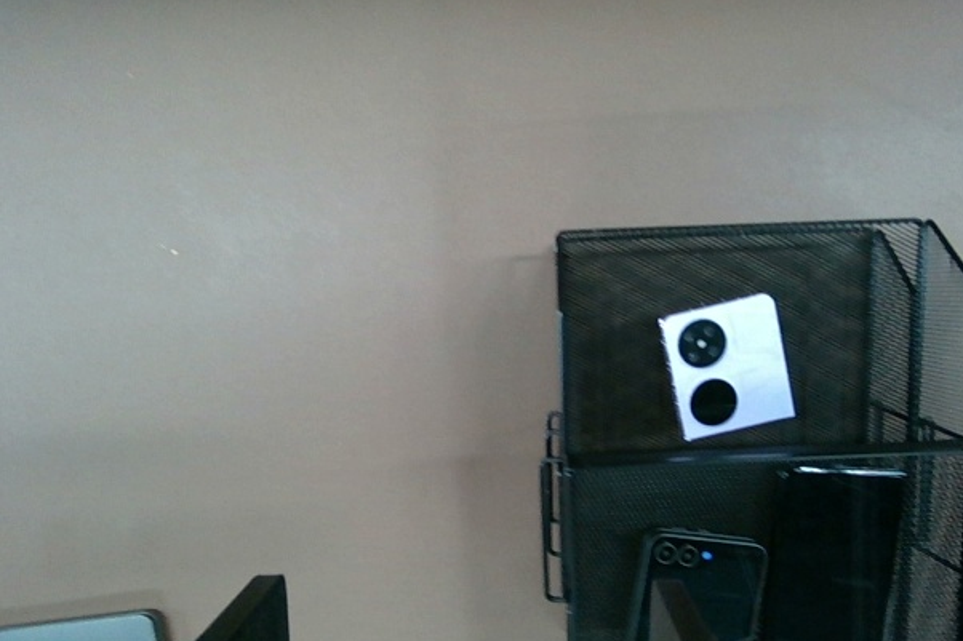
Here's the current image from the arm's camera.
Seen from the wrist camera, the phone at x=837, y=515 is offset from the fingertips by 199 mm to the right.
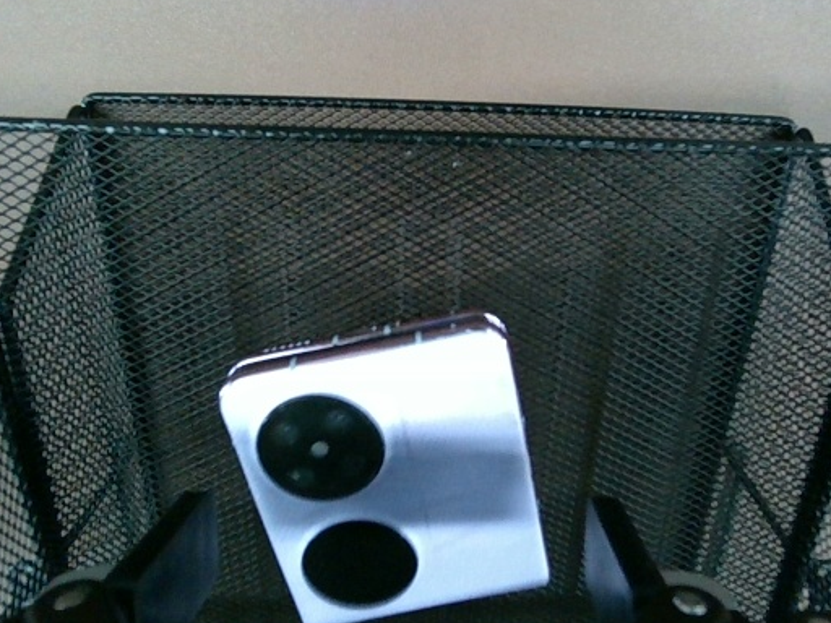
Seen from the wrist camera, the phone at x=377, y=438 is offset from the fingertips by 7 mm to the left.
